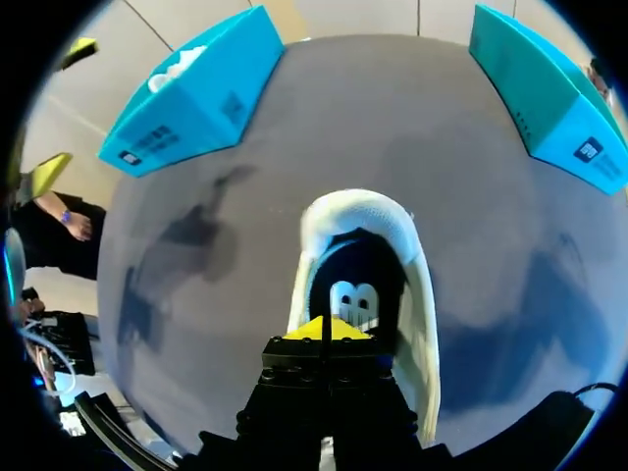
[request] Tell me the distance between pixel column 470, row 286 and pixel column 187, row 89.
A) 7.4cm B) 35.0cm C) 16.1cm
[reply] B
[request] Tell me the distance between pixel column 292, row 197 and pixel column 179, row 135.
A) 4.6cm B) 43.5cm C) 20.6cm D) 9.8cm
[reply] C
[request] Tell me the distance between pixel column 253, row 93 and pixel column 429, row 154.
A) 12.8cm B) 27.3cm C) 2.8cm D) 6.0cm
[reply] B
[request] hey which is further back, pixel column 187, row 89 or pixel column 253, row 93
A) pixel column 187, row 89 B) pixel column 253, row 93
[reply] B
